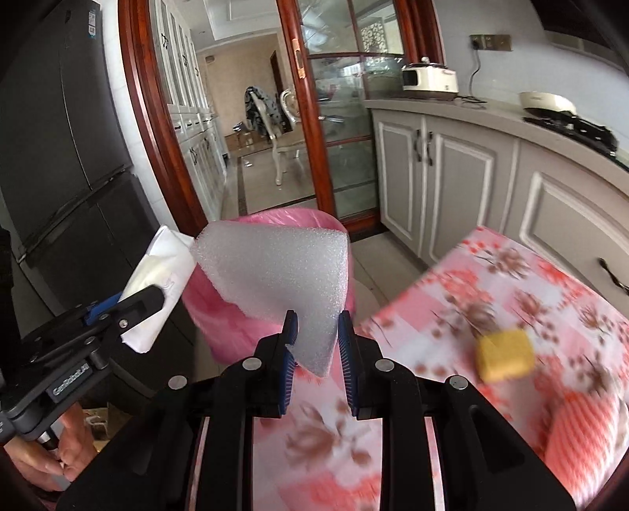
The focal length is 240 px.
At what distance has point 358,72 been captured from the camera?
3.240 ft

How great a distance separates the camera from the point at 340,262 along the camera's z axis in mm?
112

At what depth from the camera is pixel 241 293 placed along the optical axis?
0.129m

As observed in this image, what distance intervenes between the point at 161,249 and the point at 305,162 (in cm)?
308.9

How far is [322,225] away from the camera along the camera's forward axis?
1.197 ft

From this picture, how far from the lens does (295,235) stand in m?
0.120

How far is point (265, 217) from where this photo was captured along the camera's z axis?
0.398m

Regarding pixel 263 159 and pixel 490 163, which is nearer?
pixel 490 163

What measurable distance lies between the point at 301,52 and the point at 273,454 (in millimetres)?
1319

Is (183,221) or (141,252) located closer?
(141,252)

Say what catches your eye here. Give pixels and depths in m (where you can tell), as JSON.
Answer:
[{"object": "dark fridge", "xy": [59, 157]}, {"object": "pink floral cloth", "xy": [491, 315], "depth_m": 0.243}, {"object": "bin", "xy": [220, 315], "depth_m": 0.229}, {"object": "paper packet", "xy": [157, 271], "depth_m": 0.142}, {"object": "yellow block", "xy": [504, 354], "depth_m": 0.172}]

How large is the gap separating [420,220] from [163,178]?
1153mm

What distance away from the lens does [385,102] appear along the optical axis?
81.6 cm

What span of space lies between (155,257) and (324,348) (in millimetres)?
133

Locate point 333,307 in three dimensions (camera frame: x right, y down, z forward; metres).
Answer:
(0.008, 0.022, 0.110)

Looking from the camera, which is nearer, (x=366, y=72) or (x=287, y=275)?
(x=287, y=275)

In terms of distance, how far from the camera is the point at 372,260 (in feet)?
4.168

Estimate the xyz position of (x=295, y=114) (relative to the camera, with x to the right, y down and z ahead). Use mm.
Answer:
(-293, -2005, 2930)
